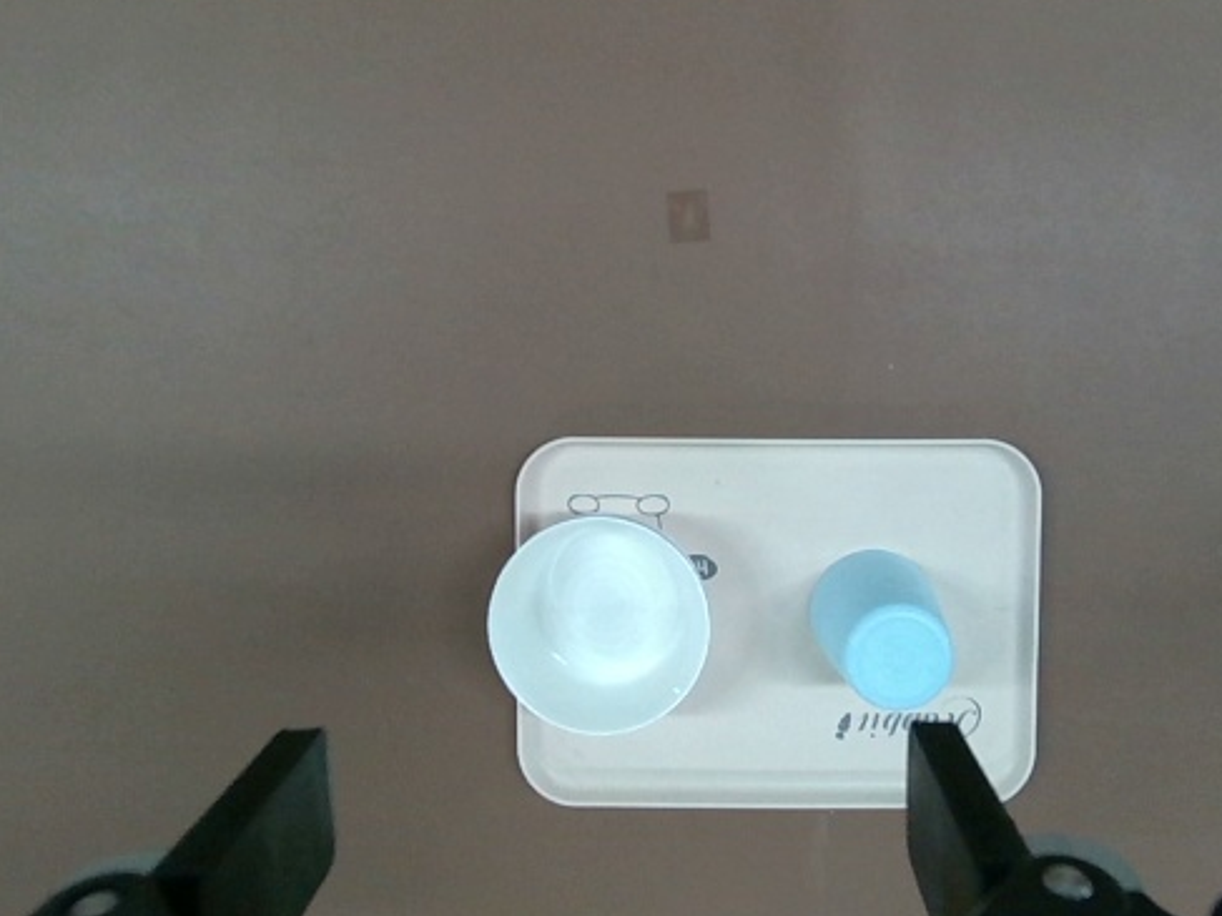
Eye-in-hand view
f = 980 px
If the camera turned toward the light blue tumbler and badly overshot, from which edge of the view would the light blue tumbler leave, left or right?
left
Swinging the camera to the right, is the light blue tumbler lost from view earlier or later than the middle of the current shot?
later
